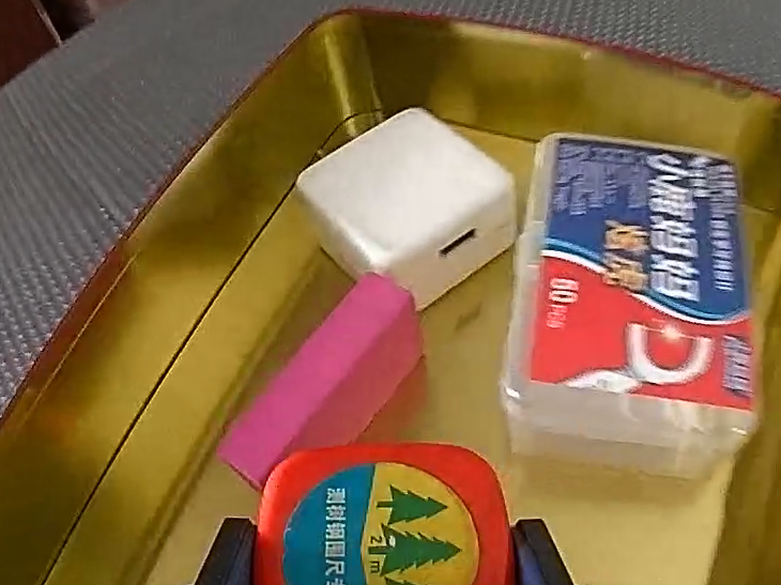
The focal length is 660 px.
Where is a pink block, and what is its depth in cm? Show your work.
Location: (327, 384)
Endpoints: (248, 482), (412, 298)
Apparent span = √((412 − 248)² + (482 − 298)²) = 246 px
True span ≈ 5.9 cm
Depth = focal length × true span ÷ apparent span = 660 × 5.9 ÷ 246 = 15.8 cm
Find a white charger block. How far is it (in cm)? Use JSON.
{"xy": [403, 204], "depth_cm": 17.6}
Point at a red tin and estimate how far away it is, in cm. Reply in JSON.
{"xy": [44, 497], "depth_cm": 15.6}
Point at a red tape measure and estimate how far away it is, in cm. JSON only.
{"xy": [383, 567], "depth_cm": 10.2}
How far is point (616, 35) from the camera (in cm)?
25.2
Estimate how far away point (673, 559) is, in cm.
14.6
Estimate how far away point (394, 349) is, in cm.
16.7
